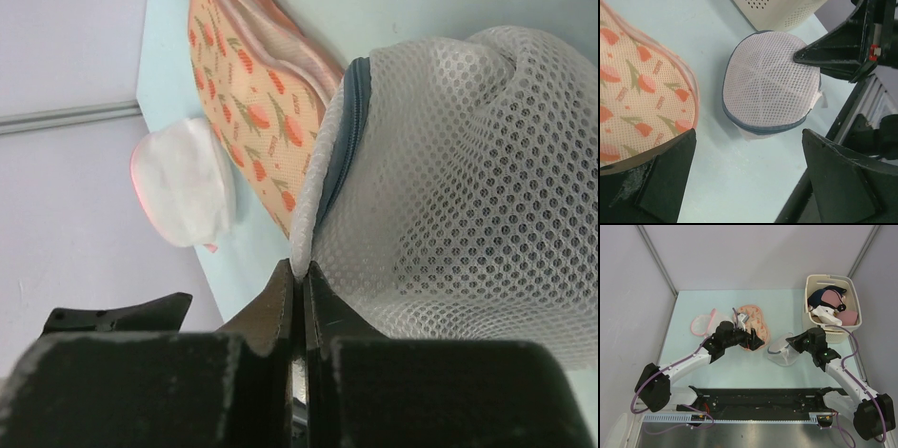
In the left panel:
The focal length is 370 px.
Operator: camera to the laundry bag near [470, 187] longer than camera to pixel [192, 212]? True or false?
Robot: False
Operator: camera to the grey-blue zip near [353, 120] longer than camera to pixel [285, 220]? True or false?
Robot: False
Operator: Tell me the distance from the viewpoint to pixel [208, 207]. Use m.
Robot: About 0.489 m from the camera.
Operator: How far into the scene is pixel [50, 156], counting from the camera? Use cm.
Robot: The camera is 79.0 cm from pixel [50, 156].
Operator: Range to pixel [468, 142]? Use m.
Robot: Roughly 0.145 m from the viewpoint.
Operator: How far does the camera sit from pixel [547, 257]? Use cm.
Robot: It's roughly 13.6 cm from the lens.
